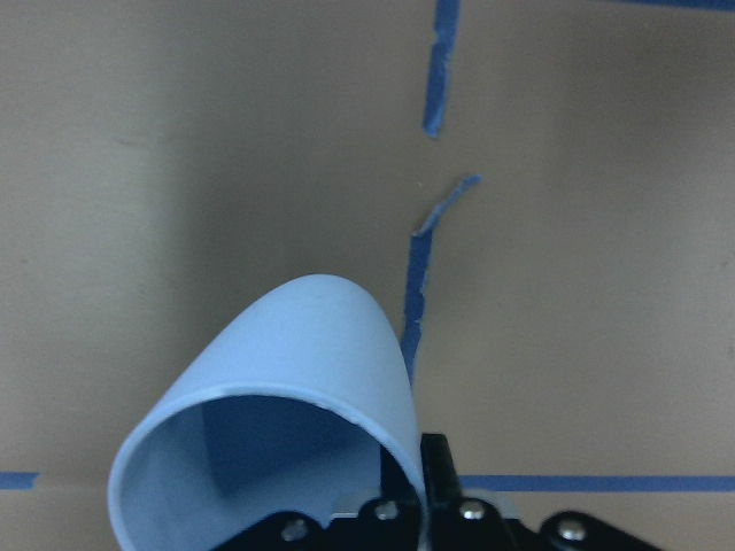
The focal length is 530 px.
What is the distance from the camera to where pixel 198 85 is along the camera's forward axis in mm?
217

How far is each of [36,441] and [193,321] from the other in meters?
0.101

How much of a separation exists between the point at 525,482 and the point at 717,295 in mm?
133

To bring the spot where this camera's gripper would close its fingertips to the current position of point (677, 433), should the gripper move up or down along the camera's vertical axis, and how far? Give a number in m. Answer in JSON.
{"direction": "down", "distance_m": 0.024}

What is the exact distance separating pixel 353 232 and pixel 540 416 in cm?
13.4

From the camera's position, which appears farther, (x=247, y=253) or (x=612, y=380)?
(x=612, y=380)

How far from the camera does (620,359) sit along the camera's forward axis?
0.860ft

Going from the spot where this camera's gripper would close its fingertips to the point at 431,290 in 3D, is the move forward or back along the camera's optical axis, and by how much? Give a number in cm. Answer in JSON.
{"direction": "forward", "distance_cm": 8.6}

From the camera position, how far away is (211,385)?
122 mm

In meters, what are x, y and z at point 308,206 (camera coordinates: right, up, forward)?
(-0.028, 0.030, 0.233)

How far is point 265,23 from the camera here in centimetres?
21.2

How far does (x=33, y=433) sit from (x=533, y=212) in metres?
0.259

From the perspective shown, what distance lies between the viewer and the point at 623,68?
0.737ft

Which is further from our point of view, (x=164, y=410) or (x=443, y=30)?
(x=443, y=30)

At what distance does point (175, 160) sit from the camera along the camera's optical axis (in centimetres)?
22.5

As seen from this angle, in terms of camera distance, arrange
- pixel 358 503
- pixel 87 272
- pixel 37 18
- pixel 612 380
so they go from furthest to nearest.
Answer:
pixel 612 380, pixel 87 272, pixel 37 18, pixel 358 503

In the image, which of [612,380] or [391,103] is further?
[612,380]

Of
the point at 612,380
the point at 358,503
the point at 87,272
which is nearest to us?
the point at 358,503

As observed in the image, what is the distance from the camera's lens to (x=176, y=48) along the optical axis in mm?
213

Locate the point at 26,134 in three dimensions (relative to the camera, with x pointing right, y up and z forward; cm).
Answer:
(-14.3, 5.8, 21.9)

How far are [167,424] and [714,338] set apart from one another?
254 millimetres

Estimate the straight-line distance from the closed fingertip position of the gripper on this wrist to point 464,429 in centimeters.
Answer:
11.4

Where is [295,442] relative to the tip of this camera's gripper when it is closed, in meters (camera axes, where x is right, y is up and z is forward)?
(-0.041, -0.005, 0.041)

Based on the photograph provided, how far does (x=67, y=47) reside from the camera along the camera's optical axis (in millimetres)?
211

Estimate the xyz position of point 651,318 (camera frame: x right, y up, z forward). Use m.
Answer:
(0.135, -0.021, 0.257)

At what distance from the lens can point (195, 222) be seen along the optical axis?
0.232 metres
